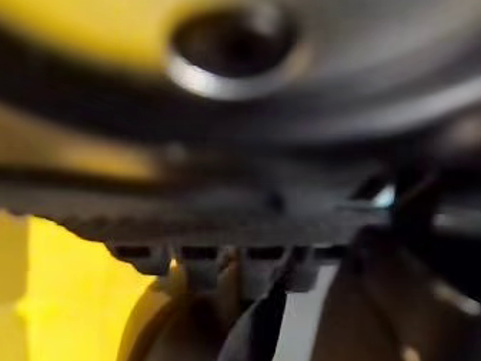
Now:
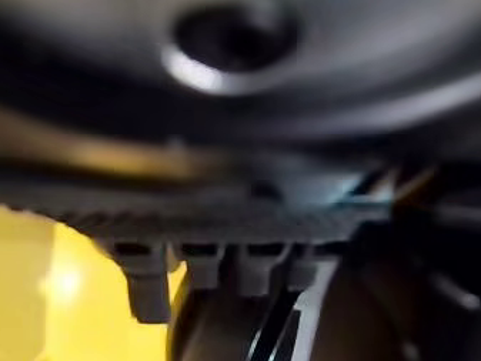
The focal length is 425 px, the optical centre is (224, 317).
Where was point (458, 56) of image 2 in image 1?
on the gripper
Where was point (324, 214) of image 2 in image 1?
on the gripper
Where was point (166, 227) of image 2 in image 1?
on the gripper
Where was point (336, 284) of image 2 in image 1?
on the gripper
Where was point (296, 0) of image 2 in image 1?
on the gripper
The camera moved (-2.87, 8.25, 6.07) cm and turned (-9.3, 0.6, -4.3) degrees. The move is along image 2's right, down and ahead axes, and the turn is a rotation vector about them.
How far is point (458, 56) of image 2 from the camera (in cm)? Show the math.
Same point in image 1: it moves with the camera, so can't triangulate
Depth ~ 4.2 cm
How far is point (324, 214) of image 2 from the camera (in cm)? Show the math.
Same point in image 1: it moves with the camera, so can't triangulate
Depth ~ 6.5 cm
